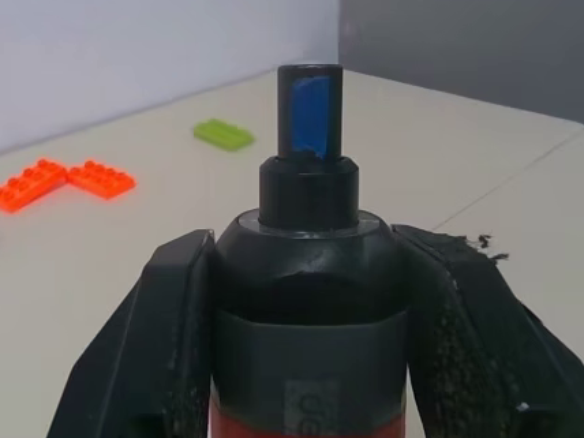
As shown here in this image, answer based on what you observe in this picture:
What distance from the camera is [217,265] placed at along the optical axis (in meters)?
0.087

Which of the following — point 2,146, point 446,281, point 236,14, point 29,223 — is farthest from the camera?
point 236,14

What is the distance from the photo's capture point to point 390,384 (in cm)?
8.7

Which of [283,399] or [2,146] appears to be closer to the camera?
[283,399]

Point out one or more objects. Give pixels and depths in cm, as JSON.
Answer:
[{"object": "screwdriver", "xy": [309, 345], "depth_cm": 8.0}]

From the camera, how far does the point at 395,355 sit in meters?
0.086

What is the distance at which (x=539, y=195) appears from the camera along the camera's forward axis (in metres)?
0.436

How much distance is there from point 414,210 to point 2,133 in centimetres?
41.1

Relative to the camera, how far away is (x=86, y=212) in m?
0.424

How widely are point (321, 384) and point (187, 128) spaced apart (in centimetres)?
53.0

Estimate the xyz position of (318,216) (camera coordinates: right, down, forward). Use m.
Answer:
(0.004, 0.000, 0.085)

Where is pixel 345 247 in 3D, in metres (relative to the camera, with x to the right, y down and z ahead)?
(0.008, 0.004, 0.083)

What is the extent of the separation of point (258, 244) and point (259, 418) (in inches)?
1.06

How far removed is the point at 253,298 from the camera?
8.2cm

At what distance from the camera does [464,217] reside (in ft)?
1.351

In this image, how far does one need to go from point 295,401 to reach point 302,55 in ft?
2.514

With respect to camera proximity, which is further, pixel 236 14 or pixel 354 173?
pixel 236 14

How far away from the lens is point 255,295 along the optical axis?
8.2 centimetres
